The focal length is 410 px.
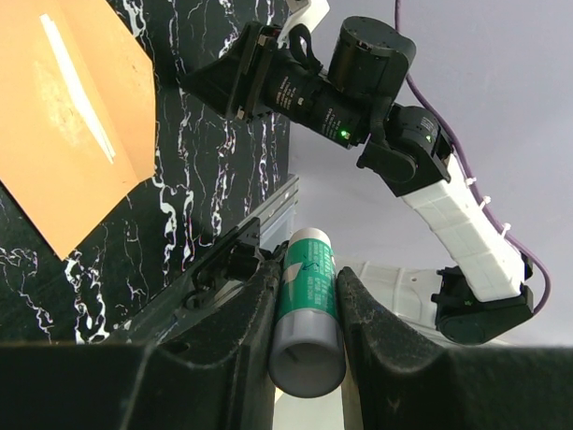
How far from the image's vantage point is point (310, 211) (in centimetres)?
93.3

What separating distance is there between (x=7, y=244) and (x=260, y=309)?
304 millimetres

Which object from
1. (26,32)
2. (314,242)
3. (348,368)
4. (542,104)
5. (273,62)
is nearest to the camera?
(348,368)

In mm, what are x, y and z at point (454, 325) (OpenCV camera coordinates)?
(214, 141, 497)

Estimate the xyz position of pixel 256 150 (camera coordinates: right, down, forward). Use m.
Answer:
(-0.049, -0.108, 0.690)

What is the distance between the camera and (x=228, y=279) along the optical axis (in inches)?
26.43

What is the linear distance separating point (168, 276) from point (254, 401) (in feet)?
1.55

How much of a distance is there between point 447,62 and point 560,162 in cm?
25.7

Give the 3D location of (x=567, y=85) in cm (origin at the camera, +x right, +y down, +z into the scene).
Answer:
(44.6, -20.5, 60.6)

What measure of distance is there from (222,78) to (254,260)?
1.009ft

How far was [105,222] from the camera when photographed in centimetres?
40.8

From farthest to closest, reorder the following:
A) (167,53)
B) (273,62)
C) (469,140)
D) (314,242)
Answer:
(469,140) > (167,53) > (273,62) > (314,242)

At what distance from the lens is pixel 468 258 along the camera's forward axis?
44.1 cm

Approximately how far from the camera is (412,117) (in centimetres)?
39.5

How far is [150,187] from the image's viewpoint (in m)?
0.46

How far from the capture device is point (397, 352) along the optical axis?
2.65 inches

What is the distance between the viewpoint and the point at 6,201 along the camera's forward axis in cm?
31.3

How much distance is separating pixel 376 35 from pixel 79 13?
0.24 meters

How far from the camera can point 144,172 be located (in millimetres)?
436

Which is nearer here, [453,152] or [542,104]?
[453,152]

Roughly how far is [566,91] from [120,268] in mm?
693

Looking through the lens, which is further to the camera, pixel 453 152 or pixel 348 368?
pixel 453 152

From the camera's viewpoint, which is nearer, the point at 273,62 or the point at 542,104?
the point at 273,62
